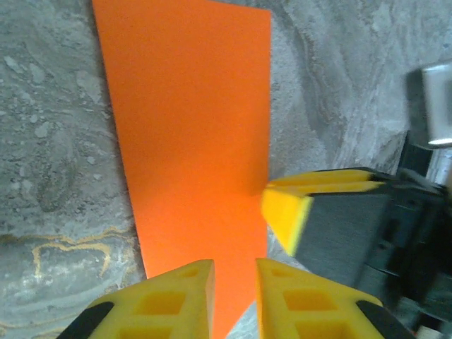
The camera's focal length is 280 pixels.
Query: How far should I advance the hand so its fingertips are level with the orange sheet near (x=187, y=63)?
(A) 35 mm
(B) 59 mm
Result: (B)
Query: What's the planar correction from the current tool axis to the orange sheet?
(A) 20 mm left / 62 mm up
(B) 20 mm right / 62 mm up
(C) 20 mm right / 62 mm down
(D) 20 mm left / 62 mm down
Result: (A)
